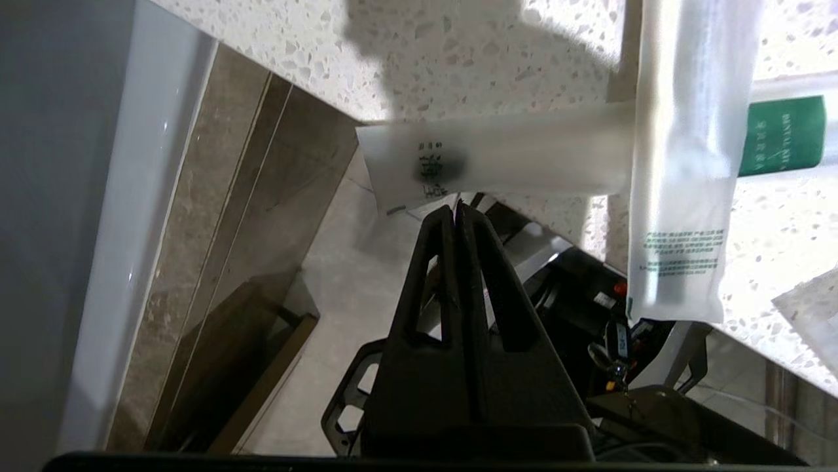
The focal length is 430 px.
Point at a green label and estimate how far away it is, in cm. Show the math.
Pixel: (787, 122)
Edges: (777, 100), (785, 170)
Size in pixels = √((785 - 777)² + (170 - 100)²) = 70 px
True size ≈ 2.4 cm
Depth = focal length × true size / size in pixels = 430 × 2.4 / 70 = 14.7 cm
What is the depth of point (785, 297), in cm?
17.3
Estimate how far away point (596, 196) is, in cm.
16.6
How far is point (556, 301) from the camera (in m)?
0.657
